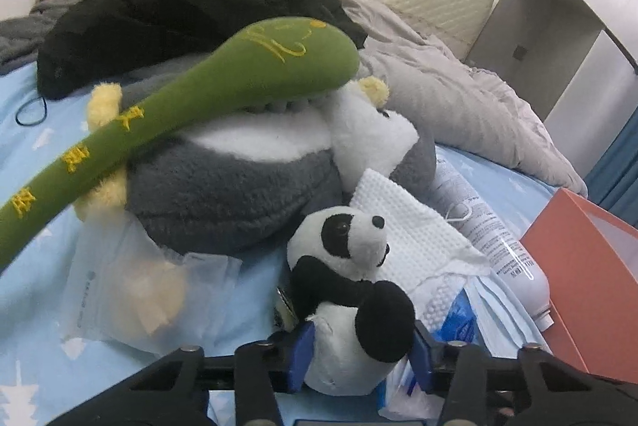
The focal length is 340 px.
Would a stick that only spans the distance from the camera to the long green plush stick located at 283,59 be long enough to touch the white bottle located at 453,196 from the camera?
No.
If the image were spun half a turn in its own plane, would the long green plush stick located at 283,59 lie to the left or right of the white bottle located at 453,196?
Right.
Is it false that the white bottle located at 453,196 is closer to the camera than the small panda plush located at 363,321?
Yes.
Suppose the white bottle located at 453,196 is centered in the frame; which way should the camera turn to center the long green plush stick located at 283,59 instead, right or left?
Left.
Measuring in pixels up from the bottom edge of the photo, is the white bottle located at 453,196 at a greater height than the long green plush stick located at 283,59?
No.
